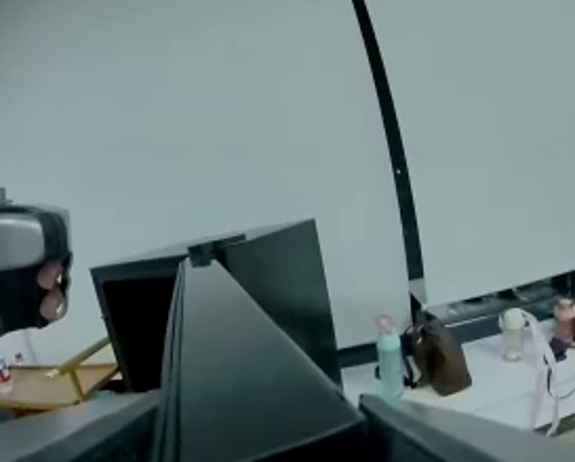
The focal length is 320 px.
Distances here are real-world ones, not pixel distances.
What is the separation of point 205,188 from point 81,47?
85.7 centimetres

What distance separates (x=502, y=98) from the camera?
1041 mm

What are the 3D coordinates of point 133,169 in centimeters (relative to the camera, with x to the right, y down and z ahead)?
(-59.8, -24.3, 114.7)

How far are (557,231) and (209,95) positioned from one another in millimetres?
1452

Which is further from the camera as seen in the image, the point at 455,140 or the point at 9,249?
the point at 455,140

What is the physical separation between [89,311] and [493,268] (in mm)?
1675

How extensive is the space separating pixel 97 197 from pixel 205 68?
2.195 feet

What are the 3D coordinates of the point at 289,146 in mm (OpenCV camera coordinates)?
(10, -301, 1118)

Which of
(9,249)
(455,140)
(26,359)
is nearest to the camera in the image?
(9,249)

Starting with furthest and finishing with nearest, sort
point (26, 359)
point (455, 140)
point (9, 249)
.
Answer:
point (26, 359) → point (455, 140) → point (9, 249)

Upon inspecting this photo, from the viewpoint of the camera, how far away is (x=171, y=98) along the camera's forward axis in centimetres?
111.1

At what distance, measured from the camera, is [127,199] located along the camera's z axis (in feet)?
3.81

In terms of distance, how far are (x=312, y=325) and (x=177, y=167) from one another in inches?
31.43

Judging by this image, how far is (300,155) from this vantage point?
3.672 ft

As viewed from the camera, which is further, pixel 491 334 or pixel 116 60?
pixel 491 334

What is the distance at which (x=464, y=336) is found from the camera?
1.28 meters

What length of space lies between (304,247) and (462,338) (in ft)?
3.42

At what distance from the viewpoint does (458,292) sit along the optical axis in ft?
3.68

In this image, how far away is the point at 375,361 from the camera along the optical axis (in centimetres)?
121.6

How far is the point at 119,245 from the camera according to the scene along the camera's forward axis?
1183 mm

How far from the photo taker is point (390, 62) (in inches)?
41.31

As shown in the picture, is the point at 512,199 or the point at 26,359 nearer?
the point at 512,199

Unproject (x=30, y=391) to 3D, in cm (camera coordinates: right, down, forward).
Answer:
(-92.3, 58.2, 86.2)
